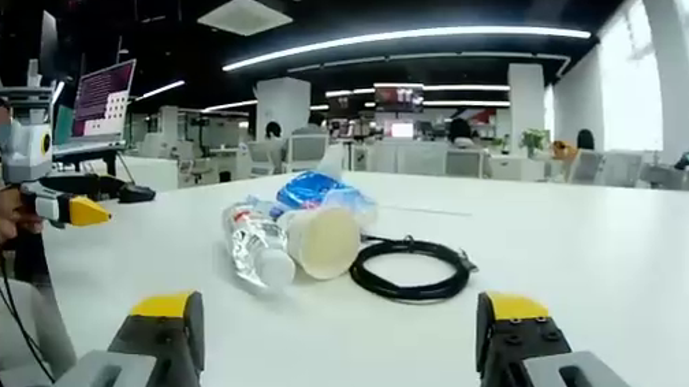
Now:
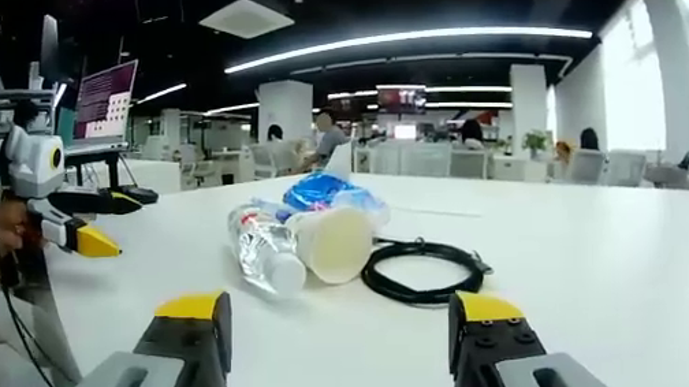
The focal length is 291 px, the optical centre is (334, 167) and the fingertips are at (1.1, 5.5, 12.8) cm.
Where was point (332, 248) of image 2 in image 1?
[321, 245]
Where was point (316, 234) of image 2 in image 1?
[305, 231]
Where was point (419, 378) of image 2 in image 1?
[401, 371]
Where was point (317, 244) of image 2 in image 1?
[307, 241]
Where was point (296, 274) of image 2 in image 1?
[286, 270]
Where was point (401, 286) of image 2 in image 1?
[388, 283]
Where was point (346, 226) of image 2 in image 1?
[335, 224]
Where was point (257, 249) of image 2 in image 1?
[249, 245]
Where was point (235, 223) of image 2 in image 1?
[229, 220]
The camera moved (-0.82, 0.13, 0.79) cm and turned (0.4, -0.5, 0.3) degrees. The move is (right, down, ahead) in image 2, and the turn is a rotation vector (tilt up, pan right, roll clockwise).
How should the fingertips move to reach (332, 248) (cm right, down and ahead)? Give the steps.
Match in image 1: (321, 245)
Lens distortion: small
With the camera's turn undone = (321, 245) rotated by (-0.4, 0.5, -0.3) degrees = (324, 247)
Shift in x = 324 - 332 = -8 px, too small to triangulate
Depth by eye ≈ 27.1 cm
Right of the camera ≈ -0.2 cm
Down from the camera ≈ 7.7 cm
Offset = (right, down, depth) - fingertips = (-0.2, 7.7, 27.1) - (1.1, 5.5, 12.8) = (-1.3, 2.2, 14.3) cm
Between the fingers? no
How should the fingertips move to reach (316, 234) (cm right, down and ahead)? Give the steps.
Match in image 1: (305, 231)
Lens distortion: small
With the camera's turn undone = (305, 231) rotated by (-0.4, 0.5, -0.3) degrees = (308, 233)
Shift in x = 308 - 316 = -8 px, too small to triangulate
Depth by eye ≈ 26.8 cm
Right of the camera = (x - centre x) · depth / focal length = (316 - 334) · 26.8 / 291 = -1.7 cm
Down from the camera = (y - centre y) · depth / focal length = (234 - 167) · 26.8 / 291 = 6.2 cm
Offset = (right, down, depth) - fingertips = (-1.7, 6.2, 26.8) - (1.1, 5.5, 12.8) = (-2.8, 0.7, 14.0) cm
Between the fingers? no
